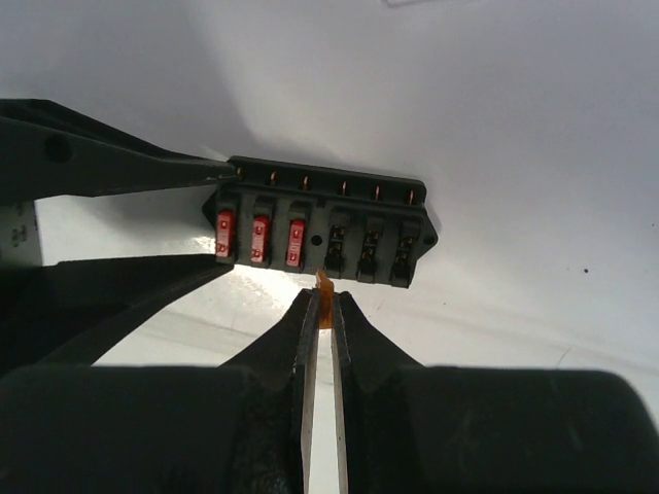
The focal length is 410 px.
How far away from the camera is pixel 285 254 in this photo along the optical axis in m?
0.178

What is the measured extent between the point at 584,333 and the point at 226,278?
0.198 m

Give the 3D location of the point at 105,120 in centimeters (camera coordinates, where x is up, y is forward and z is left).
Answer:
(6.0, 18.7, 10.6)

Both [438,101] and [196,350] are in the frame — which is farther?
[196,350]

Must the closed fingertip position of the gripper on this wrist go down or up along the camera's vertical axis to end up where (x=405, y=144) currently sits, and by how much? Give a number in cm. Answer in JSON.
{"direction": "up", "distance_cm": 6.6}

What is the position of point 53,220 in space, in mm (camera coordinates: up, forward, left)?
(15, 208, 146)

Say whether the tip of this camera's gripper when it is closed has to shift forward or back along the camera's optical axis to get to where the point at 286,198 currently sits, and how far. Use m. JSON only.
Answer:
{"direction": "forward", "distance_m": 0.021}

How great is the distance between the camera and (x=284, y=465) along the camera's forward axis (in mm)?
71

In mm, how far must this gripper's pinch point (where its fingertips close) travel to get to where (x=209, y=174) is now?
66

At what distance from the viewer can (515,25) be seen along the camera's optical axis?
0.164 m

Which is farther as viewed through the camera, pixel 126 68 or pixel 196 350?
pixel 196 350

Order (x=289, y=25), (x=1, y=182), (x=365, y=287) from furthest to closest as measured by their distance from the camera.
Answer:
1. (x=365, y=287)
2. (x=289, y=25)
3. (x=1, y=182)

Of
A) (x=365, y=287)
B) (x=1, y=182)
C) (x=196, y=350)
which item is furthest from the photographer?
(x=196, y=350)

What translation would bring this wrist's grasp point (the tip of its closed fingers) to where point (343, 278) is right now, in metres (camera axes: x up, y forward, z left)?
(0.005, 0.036, -0.011)

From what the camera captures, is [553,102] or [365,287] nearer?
[553,102]

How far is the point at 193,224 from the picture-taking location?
206 millimetres

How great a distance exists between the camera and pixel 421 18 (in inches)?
6.50

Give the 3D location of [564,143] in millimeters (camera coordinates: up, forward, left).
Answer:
(48, 182, -105)

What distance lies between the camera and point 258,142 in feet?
0.617

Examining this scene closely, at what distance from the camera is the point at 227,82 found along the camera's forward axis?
0.179 meters

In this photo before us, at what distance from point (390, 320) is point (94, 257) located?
0.538 ft

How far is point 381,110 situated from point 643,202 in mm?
133

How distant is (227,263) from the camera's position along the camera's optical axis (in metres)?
0.182

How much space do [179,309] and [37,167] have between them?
5.23 inches

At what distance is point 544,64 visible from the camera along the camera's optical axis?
17.0cm

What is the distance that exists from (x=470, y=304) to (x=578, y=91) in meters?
0.112

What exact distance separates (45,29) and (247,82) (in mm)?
89
